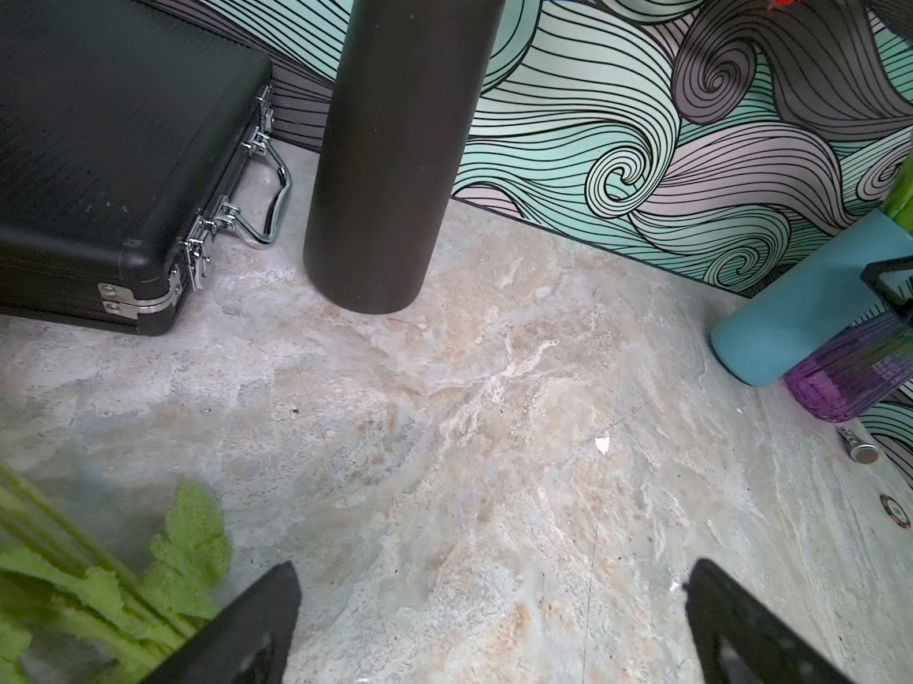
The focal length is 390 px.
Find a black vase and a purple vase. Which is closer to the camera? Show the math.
Black vase: pixel (416, 53), depth ≈ 20.7 cm
Purple vase: pixel (871, 359), depth ≈ 51.9 cm
Comparison: 20.7 < 51.9
Closer to the camera: black vase
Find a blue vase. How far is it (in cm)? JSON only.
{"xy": [817, 299], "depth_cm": 45.8}
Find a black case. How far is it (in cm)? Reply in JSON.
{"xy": [104, 104], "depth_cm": 25.8}
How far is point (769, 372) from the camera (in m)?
0.52
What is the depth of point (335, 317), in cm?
31.8
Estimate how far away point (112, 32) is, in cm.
30.3
